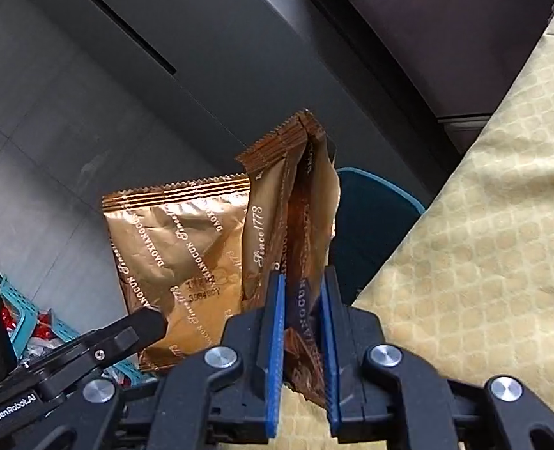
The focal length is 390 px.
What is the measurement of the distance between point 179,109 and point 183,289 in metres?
1.10

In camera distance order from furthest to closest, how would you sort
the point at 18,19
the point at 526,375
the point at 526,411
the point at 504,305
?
the point at 18,19 > the point at 504,305 > the point at 526,375 > the point at 526,411

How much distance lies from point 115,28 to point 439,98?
0.84 metres

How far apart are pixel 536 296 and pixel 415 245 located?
3.17 inches

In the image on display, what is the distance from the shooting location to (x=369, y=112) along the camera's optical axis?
0.68 meters

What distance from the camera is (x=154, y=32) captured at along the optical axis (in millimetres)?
820

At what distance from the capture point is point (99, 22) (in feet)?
3.03

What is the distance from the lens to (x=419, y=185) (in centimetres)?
78.2

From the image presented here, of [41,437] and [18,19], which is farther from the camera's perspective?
[18,19]

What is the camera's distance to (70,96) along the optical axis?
48.19 inches

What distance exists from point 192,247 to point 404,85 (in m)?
0.63

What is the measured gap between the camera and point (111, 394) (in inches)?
2.63

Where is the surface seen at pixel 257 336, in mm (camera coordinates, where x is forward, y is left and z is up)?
(93, 5, -27)

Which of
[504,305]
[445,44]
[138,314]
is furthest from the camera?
[445,44]

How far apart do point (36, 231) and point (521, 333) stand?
1.46 metres

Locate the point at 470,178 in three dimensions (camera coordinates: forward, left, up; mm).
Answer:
(204, -111, 25)

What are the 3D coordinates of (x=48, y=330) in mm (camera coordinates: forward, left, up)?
(1094, 742, -358)

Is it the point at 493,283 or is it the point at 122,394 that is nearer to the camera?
the point at 122,394

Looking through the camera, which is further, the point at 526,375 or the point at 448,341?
the point at 448,341

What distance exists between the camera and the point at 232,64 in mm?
768

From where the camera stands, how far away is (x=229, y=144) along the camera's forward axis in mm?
1210

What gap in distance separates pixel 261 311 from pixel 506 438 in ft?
0.23

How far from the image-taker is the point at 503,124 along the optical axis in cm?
20.4
